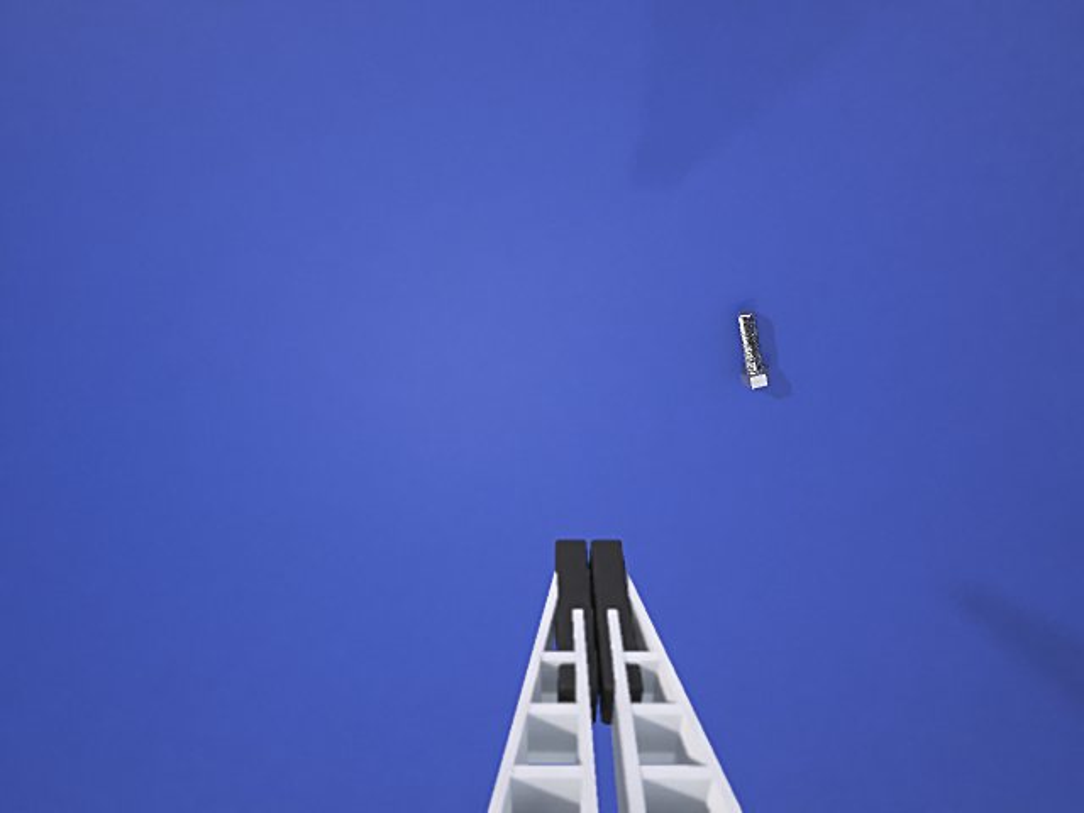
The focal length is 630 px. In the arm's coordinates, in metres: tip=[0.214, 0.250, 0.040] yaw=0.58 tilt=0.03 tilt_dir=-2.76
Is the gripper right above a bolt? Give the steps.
Bolt: pixel (751, 353)
Going straight down, the gripper lands at: (578, 329)
Error right in the image ≈ 0.062 m
Error up in the image ≈ -0.004 m
Image right, in the arm's axes = (cos(yaw), sin(yaw)) = (cos(0.58), sin(0.58)) = (0.836, 0.548)
Image up, in the arm's axes = (-sin(yaw), cos(yaw)) = (-0.548, 0.836)
Move = error right * image right + error up * image up = 0.062 * (0.836, 0.548) + (-0.004) * (-0.548, 0.836) = (0.054, 0.031) m
New position = tip + move = (0.214, 0.250) + (0.054, 0.031) = (0.268, 0.281) m
Distance to move = sqrt(0.054^2 + 0.031^2) = 0.062 m
Lined up (within 0.02 m)? 0.062 >= 0.02, so no
